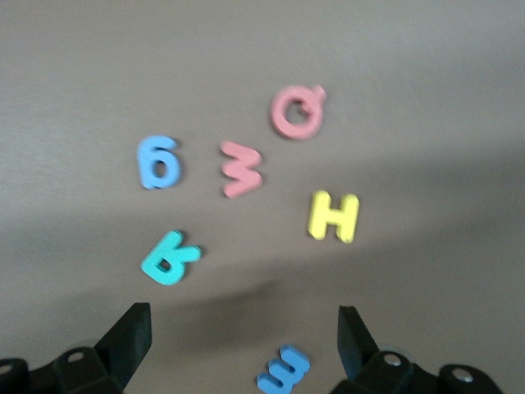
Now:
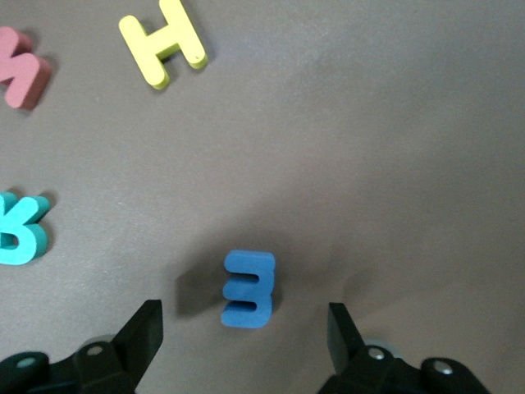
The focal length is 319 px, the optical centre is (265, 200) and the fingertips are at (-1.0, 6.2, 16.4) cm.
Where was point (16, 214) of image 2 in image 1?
[180, 254]
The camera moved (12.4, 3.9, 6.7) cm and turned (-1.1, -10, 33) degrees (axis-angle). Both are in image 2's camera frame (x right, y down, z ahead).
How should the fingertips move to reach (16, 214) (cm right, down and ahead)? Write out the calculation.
In image 1: (180, 254)
Lens distortion: small
Without the rotation = (180, 254) rotated by (1.1, 10, -33) degrees = (275, 268)
Shift in x = 275 − 16 = 259 px
Pixels from centre = 275 − 265 = 10 px
Depth = (focal length × move right − pixels from centre × move ahead) / shift = (319 × 12.4 − 10 × 6.7) / 259 = (3955.6 − 67) / 259 = 3888.6 / 259 = 15.0 cm
Right of the camera = (x − centre x) × depth / focal length = (16 − 265) × 15.0 / 319 = -11.7 cm
Down from the camera = (y − centre y) × depth / focal length = (214 − 200) × 15.0 / 319 = 0.7 cm
From the fingertips = (right, down, depth) − fingertips = (-11.7, 0.7, 15.0) − (-1.0, 6.2, 16.4) = (-10.7, -5.5, -1.4) cm
Is that point where the fingertips would close? no
